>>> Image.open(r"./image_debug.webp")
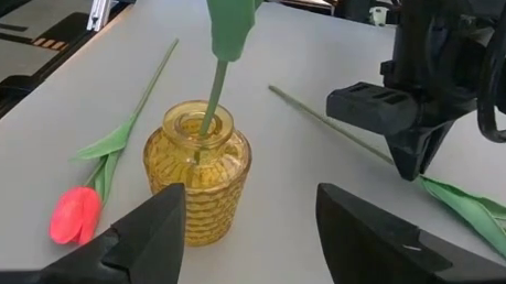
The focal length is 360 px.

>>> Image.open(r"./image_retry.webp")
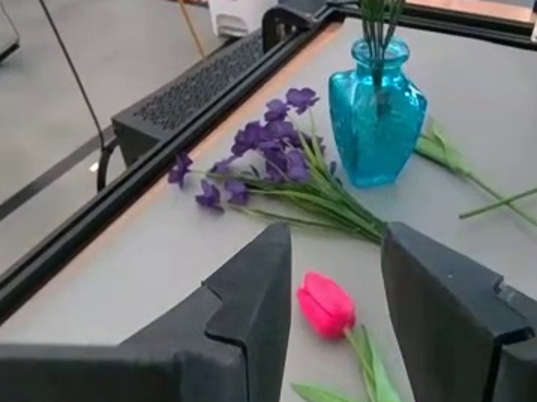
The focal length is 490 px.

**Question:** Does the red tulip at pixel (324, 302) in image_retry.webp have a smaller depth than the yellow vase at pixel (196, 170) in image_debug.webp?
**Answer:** no

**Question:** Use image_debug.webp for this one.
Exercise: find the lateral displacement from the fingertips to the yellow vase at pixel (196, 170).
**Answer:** left 2.4 centimeters

